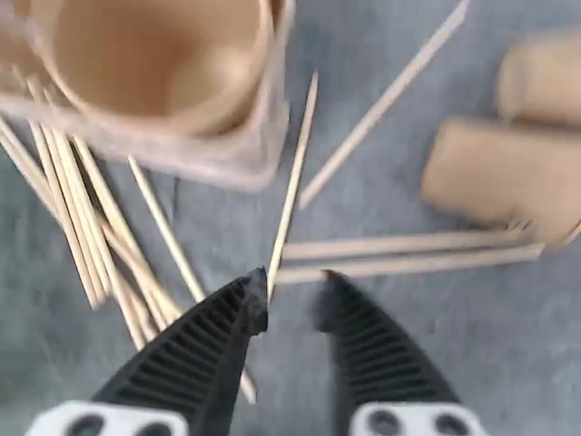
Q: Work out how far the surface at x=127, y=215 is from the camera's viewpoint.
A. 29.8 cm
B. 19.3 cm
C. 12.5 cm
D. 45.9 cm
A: A.
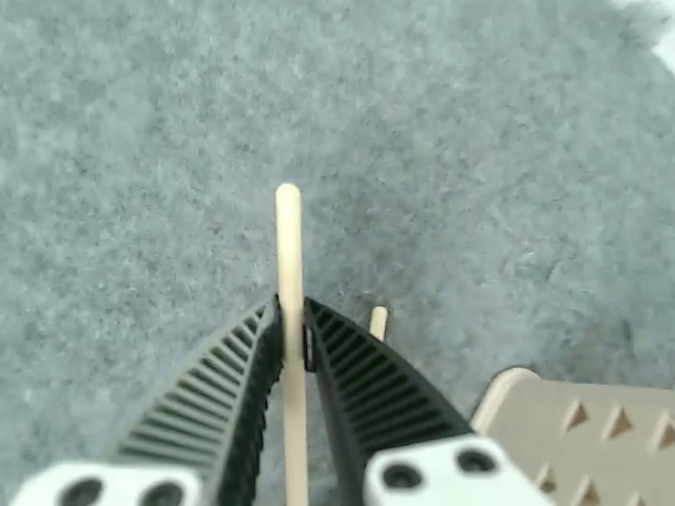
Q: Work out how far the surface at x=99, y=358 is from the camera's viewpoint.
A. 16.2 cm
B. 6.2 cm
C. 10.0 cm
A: A.
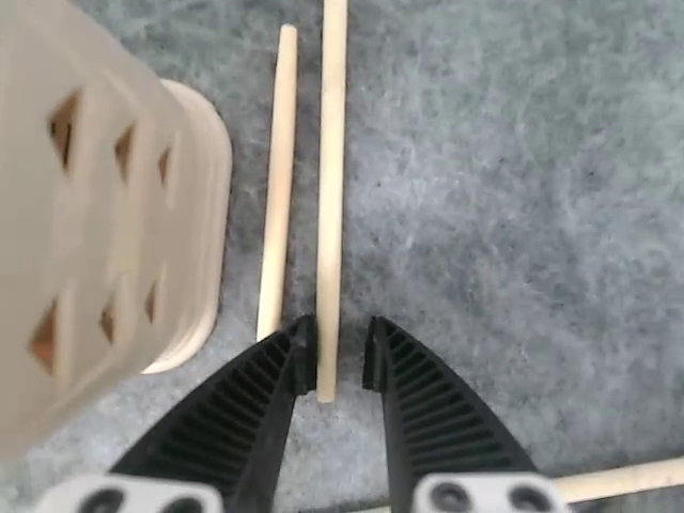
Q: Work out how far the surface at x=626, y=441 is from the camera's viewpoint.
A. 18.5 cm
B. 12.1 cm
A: B.
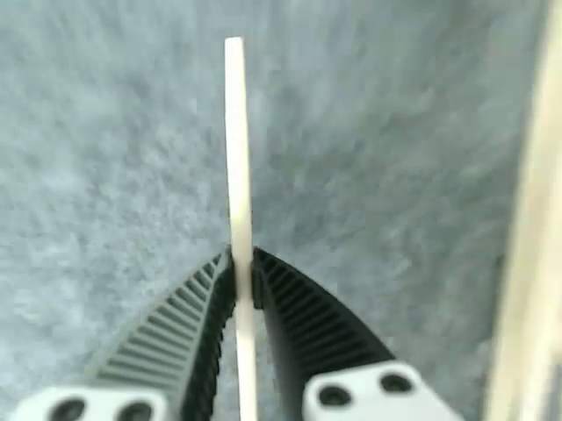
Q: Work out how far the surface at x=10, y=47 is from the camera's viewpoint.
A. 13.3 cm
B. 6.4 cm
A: A.
